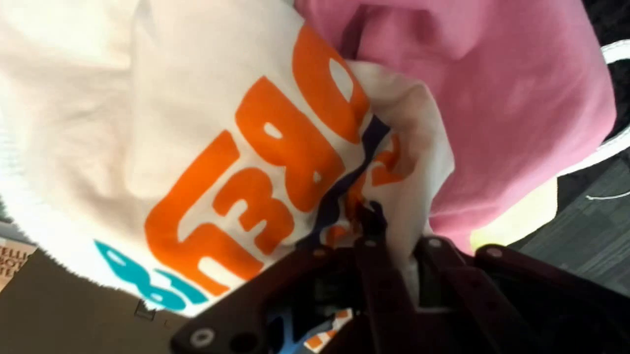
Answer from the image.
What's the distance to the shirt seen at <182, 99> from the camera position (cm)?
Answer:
15.5 centimetres
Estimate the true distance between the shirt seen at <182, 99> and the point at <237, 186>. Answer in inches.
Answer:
1.7 inches
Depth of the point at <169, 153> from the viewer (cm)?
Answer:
16.0 centimetres
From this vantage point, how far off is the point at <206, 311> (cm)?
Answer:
9.2 centimetres
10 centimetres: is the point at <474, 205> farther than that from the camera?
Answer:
yes
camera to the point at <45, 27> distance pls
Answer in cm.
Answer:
15.2 centimetres
